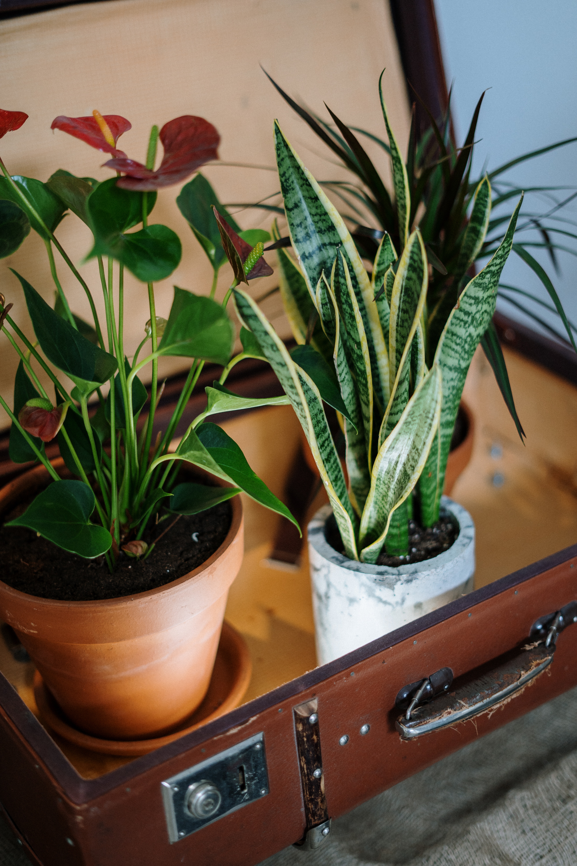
<question>How far back from the lens is the silver lock plate?</question>
<answer>Roughly 60.5 cm.</answer>
<question>What distance separates the terracotta pot seen at 452,461 from the camera?</question>
<answer>Roughly 87.3 cm.</answer>
<question>Camera distance of the snake plant leaf seen at 460,362?</question>
<answer>Roughly 70.6 cm.</answer>
<question>Which is the more distant of pixel 490,653 and pixel 411,55?</question>
<answer>Pixel 411,55.</answer>
